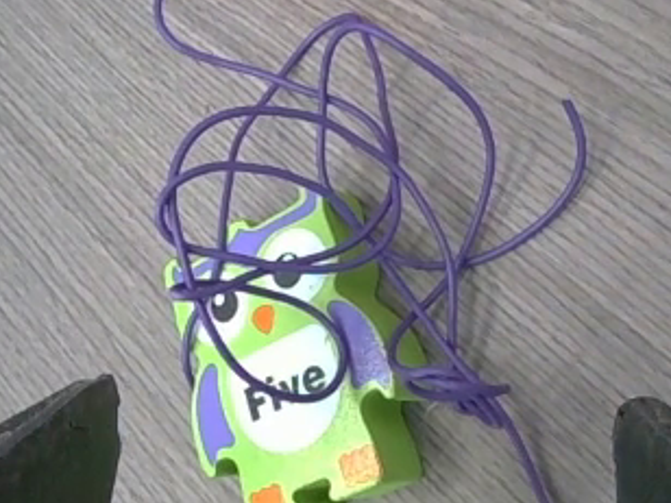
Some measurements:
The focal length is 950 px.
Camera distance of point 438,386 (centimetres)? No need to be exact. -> 20
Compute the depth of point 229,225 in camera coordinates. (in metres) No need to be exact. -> 0.22
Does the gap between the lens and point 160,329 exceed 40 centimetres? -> no
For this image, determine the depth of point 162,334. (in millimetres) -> 254
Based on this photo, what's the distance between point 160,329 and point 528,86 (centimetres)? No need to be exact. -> 12
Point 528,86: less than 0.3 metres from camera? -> yes
